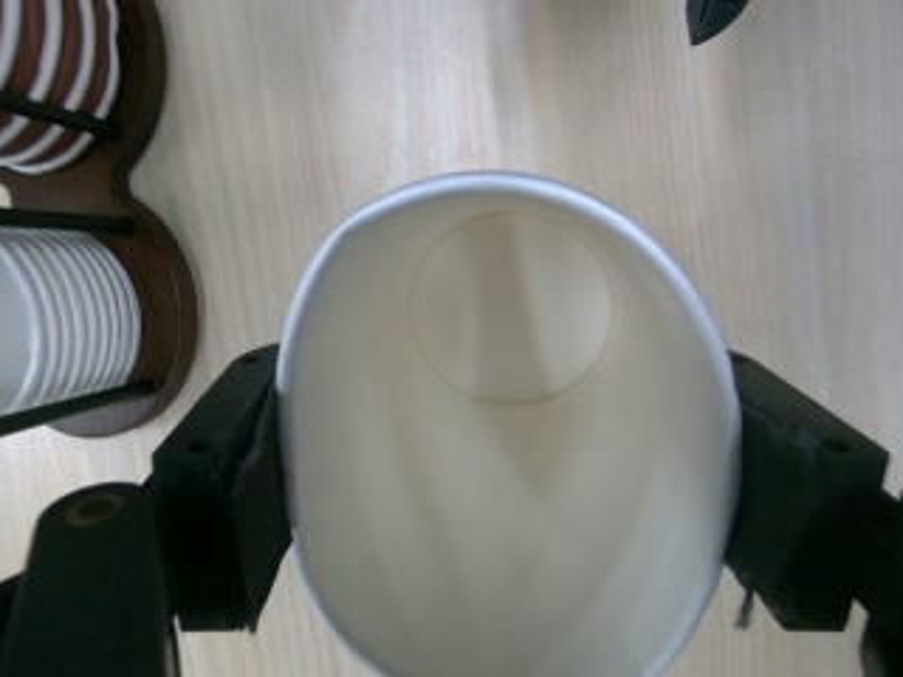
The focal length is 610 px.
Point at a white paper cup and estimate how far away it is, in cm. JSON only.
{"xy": [509, 416], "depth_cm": 15.6}
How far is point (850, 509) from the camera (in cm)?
6.6
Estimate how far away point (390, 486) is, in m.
0.11
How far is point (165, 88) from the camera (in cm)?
24.4
